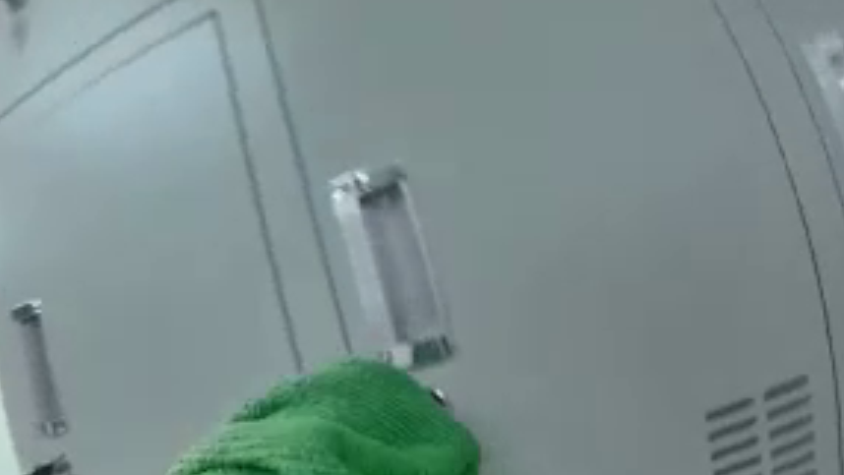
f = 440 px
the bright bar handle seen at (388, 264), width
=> 4.0 centimetres.
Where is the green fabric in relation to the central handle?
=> The green fabric is just below the central handle.
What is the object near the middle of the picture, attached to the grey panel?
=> A shiny metal handle
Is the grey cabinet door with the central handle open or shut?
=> Shut
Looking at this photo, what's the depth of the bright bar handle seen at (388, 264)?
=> 23.9 centimetres.
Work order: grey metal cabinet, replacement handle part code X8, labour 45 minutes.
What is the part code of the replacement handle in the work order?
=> The replacement handle's part code is X8.
